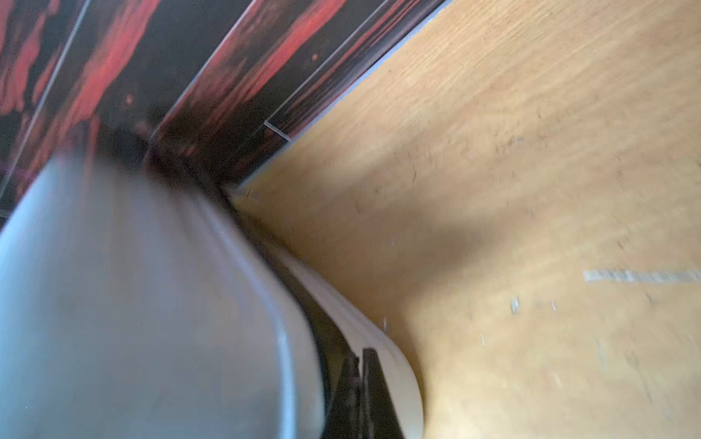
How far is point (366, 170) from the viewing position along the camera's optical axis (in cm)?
32.1

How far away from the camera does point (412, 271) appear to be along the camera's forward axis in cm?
24.5

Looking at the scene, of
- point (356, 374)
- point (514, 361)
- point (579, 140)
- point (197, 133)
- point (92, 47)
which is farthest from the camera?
point (197, 133)

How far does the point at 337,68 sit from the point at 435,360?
38.4 centimetres

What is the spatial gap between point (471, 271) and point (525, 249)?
0.137 ft

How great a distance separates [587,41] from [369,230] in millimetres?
246

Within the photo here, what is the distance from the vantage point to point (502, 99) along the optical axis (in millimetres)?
250

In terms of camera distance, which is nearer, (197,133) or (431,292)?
(431,292)

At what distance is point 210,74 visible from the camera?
0.37m

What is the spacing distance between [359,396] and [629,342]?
179 millimetres

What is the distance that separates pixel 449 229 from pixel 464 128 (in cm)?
9.9

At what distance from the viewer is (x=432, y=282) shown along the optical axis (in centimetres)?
23.2

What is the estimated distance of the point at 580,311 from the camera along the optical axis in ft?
0.56

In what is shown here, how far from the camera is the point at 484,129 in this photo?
250 mm

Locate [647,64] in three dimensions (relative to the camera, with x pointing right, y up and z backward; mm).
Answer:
(220, 107, -194)

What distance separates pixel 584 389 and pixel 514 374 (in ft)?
0.12

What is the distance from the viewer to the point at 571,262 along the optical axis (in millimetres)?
182

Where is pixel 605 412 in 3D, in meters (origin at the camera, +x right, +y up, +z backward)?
(0.146, -0.103, -0.153)

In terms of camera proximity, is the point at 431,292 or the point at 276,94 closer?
the point at 431,292

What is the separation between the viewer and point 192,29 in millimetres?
323

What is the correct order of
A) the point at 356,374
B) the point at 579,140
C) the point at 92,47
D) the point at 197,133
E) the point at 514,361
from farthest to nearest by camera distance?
the point at 197,133 → the point at 92,47 → the point at 579,140 → the point at 514,361 → the point at 356,374

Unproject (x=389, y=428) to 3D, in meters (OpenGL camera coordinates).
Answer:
(0.009, -0.047, -0.064)

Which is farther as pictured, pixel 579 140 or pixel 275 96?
pixel 275 96
